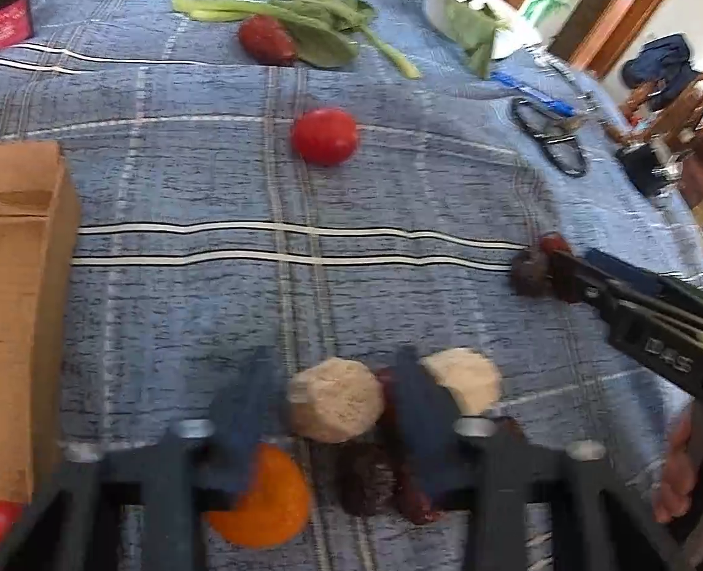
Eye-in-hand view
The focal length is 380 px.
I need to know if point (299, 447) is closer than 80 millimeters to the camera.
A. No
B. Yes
A
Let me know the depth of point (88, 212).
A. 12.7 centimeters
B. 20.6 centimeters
A
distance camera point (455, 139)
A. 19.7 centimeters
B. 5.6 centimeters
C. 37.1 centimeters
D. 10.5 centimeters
A
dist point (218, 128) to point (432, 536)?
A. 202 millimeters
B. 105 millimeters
A
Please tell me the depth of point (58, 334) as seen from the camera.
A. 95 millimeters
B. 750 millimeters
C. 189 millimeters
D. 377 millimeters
A
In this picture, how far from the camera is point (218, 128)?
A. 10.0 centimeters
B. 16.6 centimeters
B
